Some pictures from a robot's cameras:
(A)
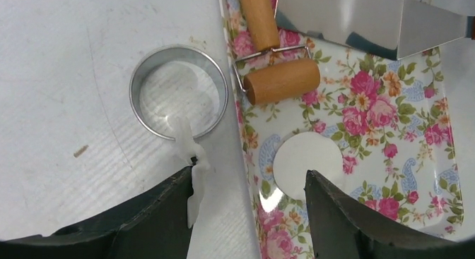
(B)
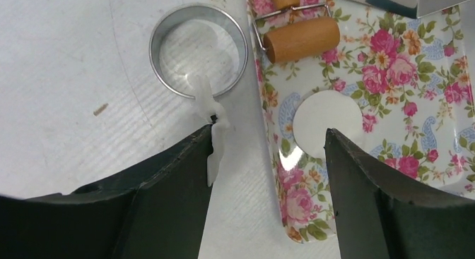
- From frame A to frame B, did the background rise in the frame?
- yes
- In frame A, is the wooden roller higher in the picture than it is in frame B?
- no
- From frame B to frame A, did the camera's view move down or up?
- up
